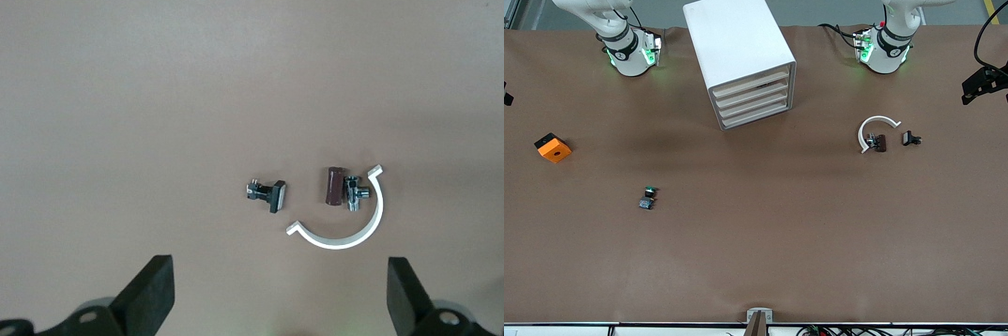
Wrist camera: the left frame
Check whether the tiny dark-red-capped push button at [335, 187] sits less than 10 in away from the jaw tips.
no
